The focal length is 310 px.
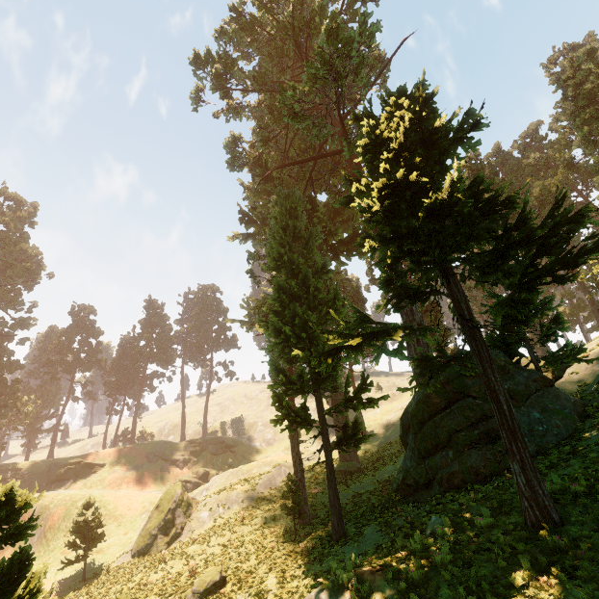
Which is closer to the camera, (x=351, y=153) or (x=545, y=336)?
(x=545, y=336)

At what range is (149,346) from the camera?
6525cm

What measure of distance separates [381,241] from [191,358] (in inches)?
2624

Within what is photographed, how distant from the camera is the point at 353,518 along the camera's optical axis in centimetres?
1890

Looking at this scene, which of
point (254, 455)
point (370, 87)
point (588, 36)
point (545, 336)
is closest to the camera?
point (545, 336)

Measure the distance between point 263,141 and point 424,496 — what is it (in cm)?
3182

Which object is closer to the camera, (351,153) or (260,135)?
(351,153)

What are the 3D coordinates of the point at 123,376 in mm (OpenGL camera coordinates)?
(-36430, -15889, -63652)

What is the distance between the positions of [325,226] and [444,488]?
1002 inches

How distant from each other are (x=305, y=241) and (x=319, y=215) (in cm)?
946

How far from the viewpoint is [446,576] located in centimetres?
713

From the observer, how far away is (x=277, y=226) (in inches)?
937

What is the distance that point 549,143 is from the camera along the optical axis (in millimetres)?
48126

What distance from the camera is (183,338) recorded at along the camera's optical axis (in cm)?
7570

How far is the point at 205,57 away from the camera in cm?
2499

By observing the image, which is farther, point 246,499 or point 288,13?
point 246,499

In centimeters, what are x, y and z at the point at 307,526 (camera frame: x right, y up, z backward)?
(57, -1577, -2127)

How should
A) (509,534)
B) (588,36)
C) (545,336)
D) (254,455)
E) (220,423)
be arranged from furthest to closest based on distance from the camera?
(220,423)
(254,455)
(588,36)
(545,336)
(509,534)

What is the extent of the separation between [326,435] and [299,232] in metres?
14.2

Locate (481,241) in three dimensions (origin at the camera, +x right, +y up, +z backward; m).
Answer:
(4.99, 1.60, -8.50)

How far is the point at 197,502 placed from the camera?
30156 mm

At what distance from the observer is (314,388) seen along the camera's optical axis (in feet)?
63.8

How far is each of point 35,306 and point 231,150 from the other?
47.6m
